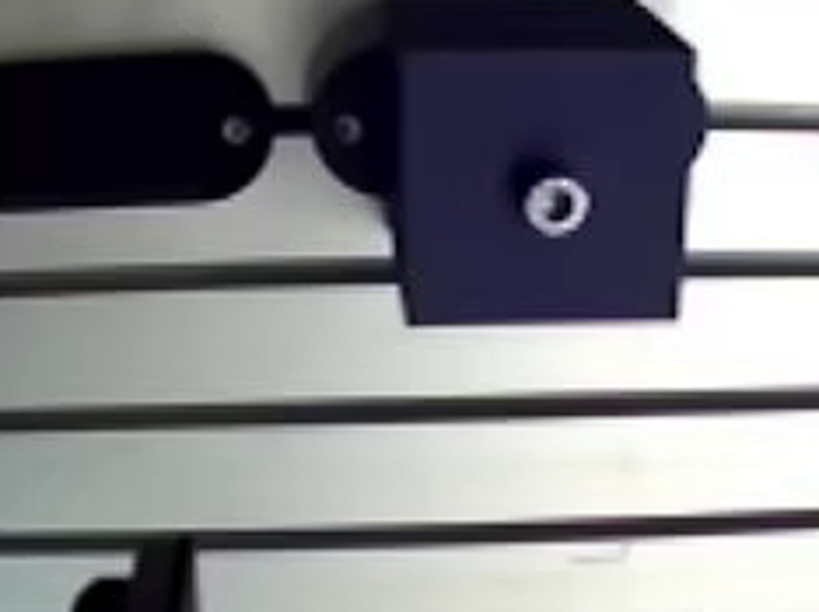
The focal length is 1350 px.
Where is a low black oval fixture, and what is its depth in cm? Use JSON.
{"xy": [96, 131], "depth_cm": 38.5}
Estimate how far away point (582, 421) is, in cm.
44.5
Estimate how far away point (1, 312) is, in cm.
43.0
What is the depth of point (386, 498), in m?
0.460
